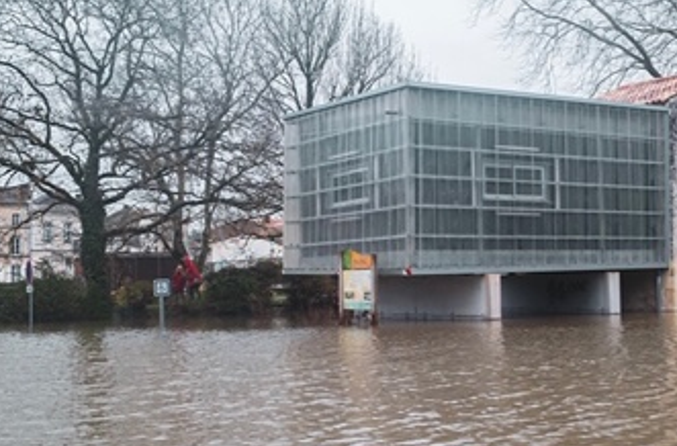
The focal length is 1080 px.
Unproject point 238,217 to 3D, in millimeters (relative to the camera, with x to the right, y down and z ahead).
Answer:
(-3416, -169, 37352)

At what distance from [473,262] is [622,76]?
16166mm

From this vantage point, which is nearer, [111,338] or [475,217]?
[111,338]

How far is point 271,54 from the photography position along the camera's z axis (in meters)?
42.1

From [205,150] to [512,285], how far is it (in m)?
10.7

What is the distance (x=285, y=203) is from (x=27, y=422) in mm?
23259

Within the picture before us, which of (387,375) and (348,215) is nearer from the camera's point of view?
(387,375)

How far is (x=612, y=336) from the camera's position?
782 inches

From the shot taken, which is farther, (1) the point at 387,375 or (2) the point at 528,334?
(2) the point at 528,334

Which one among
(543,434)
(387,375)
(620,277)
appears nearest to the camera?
(543,434)

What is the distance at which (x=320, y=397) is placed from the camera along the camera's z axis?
10.9 meters

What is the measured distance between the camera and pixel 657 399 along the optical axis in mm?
9856

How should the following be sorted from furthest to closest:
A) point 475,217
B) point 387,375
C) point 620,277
point 620,277
point 475,217
point 387,375

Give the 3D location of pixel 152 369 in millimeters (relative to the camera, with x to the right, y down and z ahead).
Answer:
(-2496, 1972, 14690)

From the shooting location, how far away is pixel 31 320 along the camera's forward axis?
2908 cm

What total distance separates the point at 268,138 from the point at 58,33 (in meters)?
7.29

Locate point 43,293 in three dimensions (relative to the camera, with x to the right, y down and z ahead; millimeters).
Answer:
(-8531, 2061, 31995)

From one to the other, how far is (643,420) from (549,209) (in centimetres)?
2126

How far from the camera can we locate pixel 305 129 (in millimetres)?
31797

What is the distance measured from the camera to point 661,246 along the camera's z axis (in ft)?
105

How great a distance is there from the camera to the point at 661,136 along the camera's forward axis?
32416 millimetres

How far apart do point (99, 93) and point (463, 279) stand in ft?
41.9

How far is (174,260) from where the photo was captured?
42633 mm
